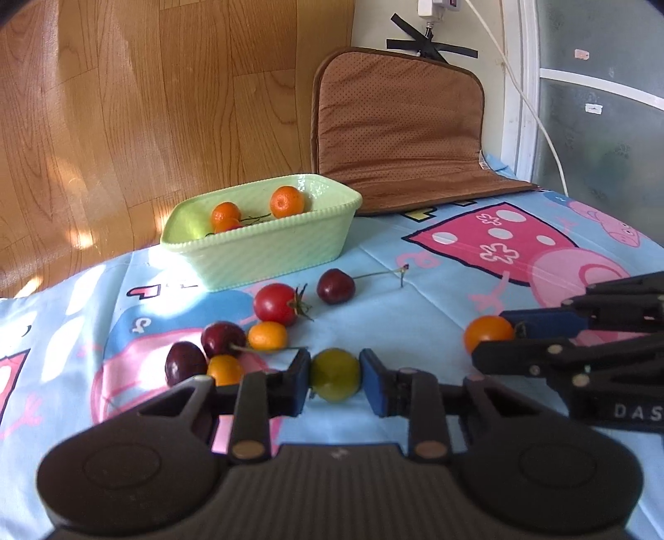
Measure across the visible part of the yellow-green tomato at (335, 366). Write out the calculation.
True size ≈ 2.7 cm
Opposite edges: (335, 347), (335, 403)
Apparent size = 403 − 347 = 56 px
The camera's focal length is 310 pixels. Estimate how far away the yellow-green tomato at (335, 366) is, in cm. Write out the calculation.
Depth = focal length × true size / apparent size = 310 × 2.7 / 56 = 14.9 cm
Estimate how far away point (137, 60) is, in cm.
24.3
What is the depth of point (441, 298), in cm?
21.8
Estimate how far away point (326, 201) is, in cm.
32.9
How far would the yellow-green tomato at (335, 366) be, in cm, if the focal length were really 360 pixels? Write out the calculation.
Depth = focal length × true size / apparent size = 360 × 2.7 / 56 = 17.4 cm
